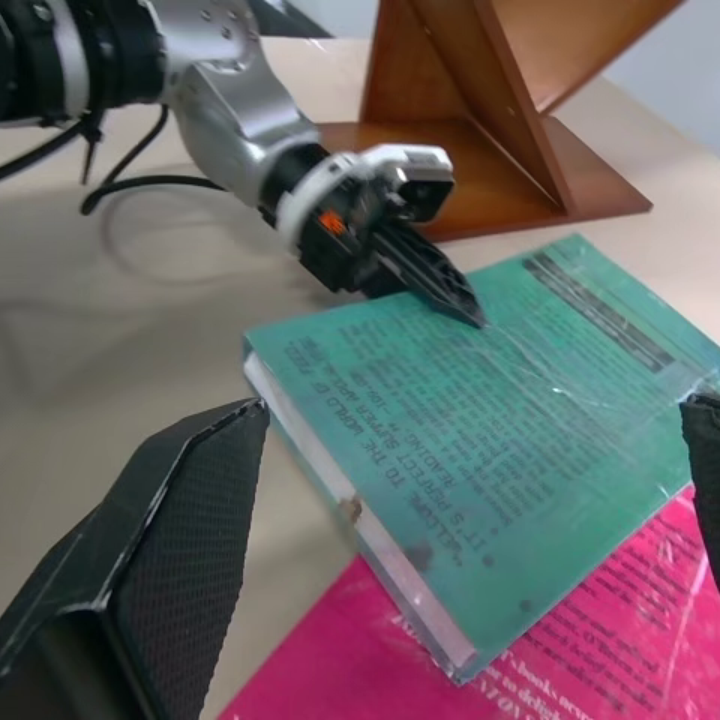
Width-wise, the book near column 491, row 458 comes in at 6.3 in.
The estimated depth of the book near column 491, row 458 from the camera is 10.0 in.
